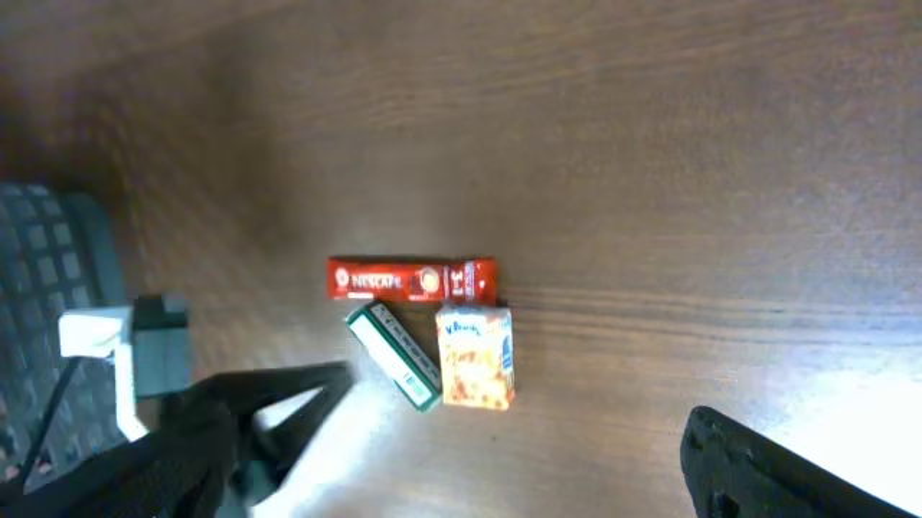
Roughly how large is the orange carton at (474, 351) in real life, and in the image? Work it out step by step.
Physical size ≈ 7.9 cm
Edge pixels: (473, 306), (477, 408)
Apparent size = √((477 − 473)² + (408 − 306)²) = 102 px
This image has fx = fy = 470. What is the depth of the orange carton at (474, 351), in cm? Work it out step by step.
Depth = focal length × physical size ÷ apparent size = 470 × 7.9 ÷ 102 = 36.4 cm
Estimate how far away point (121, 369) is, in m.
0.220
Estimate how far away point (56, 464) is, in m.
0.447
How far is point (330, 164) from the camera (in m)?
0.392
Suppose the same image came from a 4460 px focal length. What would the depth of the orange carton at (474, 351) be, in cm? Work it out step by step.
Depth = focal length × physical size ÷ apparent size = 4460 × 7.9 ÷ 102 = 345.4 cm
